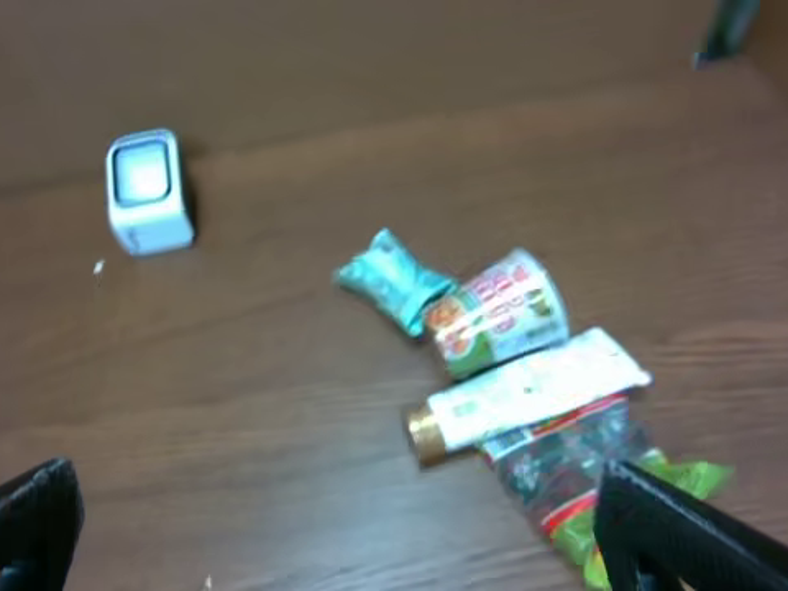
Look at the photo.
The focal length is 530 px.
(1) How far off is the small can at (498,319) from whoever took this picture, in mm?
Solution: From the lens, the small can at (498,319) is about 460 millimetres away.
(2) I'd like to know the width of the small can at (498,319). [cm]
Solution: The estimated width of the small can at (498,319) is 11.2 centimetres.
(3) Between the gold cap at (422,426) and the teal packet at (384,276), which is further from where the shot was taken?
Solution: Between the teal packet at (384,276) and the gold cap at (422,426), the object deeper in the scene is the teal packet.
